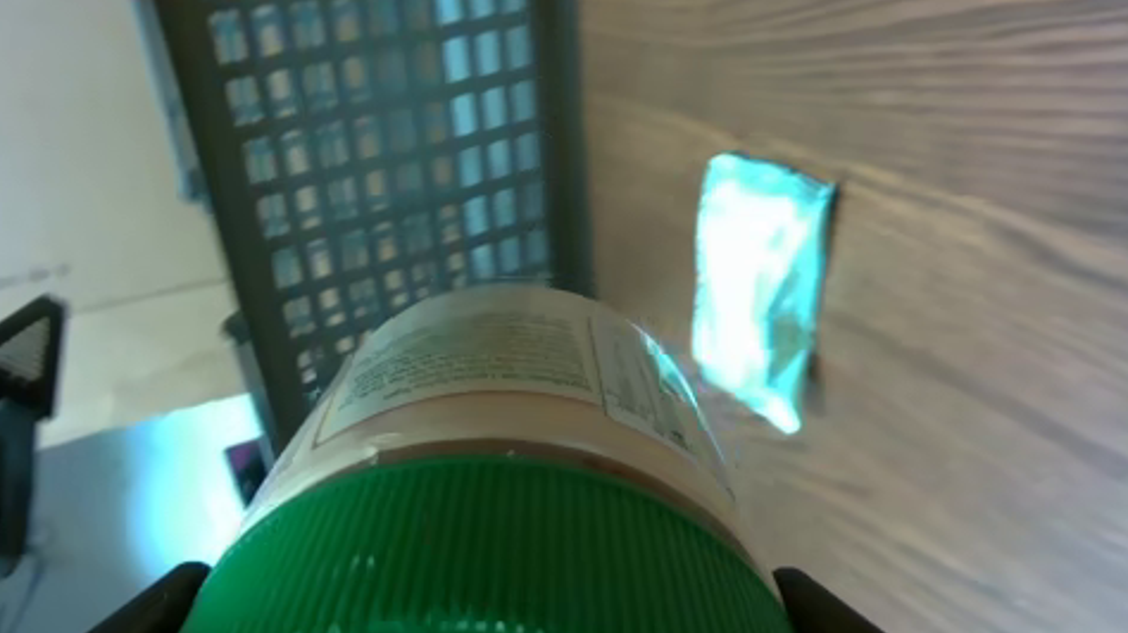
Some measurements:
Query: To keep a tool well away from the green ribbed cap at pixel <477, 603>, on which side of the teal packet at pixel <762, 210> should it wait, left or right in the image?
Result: Right.
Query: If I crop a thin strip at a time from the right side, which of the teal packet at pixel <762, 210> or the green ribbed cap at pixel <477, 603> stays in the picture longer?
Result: The green ribbed cap.
